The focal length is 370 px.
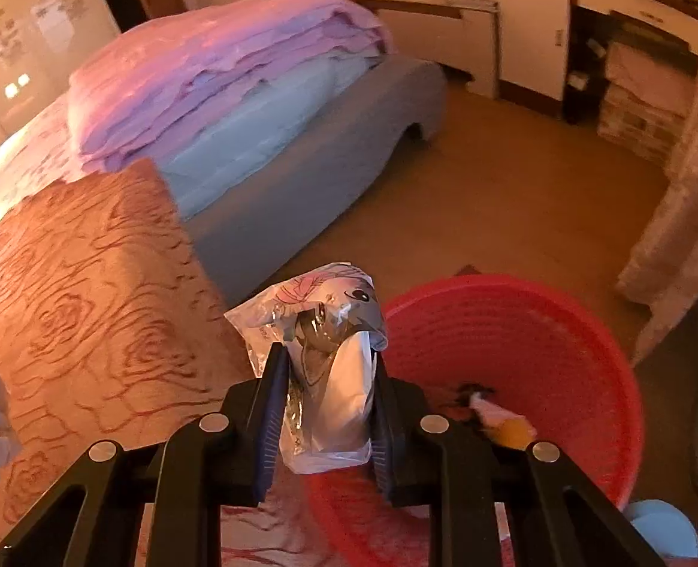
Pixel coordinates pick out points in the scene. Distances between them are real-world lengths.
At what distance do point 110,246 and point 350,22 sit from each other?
0.95 m

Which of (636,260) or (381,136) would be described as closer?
(636,260)

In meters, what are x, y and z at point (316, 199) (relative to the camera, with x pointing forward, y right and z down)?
(0.950, -0.085, -0.219)

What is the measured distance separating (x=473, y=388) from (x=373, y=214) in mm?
802

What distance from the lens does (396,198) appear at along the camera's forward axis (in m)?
1.07

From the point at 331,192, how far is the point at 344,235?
0.418ft

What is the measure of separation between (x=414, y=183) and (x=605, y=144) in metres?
0.78

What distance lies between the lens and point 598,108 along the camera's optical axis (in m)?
1.08

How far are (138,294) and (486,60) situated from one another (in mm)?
1483

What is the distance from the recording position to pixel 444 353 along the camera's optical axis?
284 millimetres

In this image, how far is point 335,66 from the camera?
88.9 cm

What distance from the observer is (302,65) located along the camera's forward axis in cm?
82.2

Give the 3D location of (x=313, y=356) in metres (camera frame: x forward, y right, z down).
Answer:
(0.110, -0.010, 0.022)

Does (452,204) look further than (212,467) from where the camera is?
Yes

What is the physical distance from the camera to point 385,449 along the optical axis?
0.08 meters

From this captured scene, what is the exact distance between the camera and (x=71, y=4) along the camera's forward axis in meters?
1.88

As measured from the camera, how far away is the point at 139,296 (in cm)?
22.5

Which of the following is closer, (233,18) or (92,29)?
(233,18)

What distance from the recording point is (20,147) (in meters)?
1.16

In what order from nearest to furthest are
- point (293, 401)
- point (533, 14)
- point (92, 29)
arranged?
point (293, 401) < point (533, 14) < point (92, 29)

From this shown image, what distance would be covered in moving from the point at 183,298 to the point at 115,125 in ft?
2.00

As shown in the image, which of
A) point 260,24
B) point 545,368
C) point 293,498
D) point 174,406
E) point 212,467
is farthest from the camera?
point 260,24

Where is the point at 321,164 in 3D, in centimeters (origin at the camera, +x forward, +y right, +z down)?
(89.5, -6.7, -29.8)
